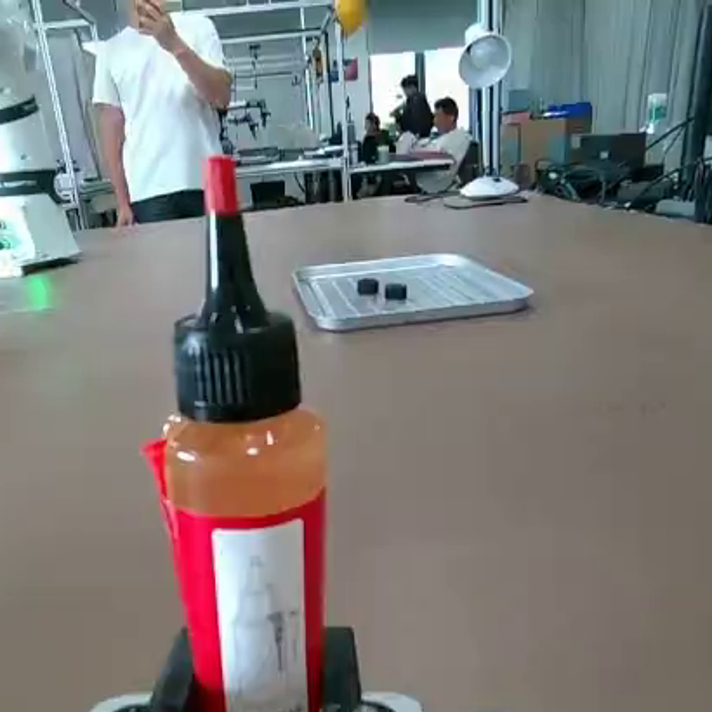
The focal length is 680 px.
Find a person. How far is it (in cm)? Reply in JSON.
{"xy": [162, 105], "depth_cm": 226.8}
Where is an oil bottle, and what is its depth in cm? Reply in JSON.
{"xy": [245, 556], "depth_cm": 11.6}
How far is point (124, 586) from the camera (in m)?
0.255
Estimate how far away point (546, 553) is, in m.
0.252
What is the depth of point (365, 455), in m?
0.344
